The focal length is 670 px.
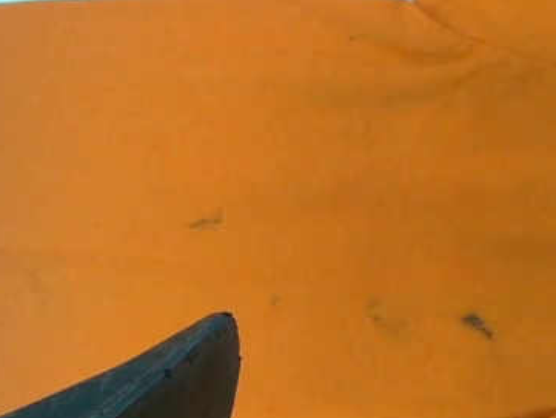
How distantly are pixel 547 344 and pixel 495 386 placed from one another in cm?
2.4

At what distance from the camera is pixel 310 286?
249 mm

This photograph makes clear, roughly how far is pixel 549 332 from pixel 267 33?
145 millimetres

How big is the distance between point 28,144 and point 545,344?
0.711 ft

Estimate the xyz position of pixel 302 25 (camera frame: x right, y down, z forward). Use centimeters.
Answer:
(0.9, -6.5, 23.9)

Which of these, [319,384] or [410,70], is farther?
[319,384]

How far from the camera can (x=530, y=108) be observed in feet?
0.69

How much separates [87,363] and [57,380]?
1.7cm

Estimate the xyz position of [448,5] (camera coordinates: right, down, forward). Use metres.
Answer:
(0.057, -0.068, 0.217)

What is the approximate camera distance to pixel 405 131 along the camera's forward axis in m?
0.23

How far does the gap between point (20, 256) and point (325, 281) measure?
5.26 inches

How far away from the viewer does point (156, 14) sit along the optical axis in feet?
0.86

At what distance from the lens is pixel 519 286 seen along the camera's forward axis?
8.56 inches

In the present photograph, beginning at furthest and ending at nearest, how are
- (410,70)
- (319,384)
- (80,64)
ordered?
(80,64) → (319,384) → (410,70)

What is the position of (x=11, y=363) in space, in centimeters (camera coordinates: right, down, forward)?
(-11.0, 6.6, 30.9)

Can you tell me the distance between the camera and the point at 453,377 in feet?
0.76

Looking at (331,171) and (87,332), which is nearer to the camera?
(331,171)

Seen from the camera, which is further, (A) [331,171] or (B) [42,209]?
(B) [42,209]

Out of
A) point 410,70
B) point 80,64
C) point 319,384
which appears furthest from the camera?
point 80,64

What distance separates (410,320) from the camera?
9.25 inches

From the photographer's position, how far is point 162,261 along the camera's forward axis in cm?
27.4

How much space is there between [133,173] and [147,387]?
0.18 meters

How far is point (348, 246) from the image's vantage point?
24.2 cm
